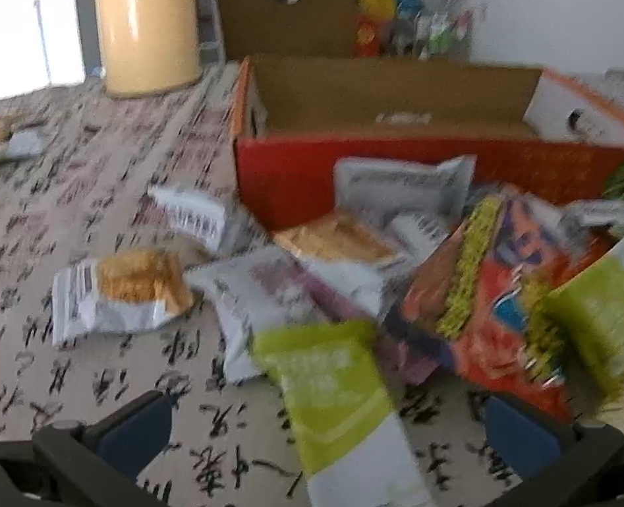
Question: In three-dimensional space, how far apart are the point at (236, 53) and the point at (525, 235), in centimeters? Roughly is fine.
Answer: 112 centimeters

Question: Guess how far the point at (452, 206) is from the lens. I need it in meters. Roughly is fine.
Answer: 0.29 meters

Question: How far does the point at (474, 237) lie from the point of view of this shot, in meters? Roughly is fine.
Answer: 0.22 meters

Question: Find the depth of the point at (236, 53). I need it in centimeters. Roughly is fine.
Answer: 118 centimeters

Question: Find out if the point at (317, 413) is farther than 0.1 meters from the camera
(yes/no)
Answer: yes

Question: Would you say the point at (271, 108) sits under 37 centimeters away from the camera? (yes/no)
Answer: no

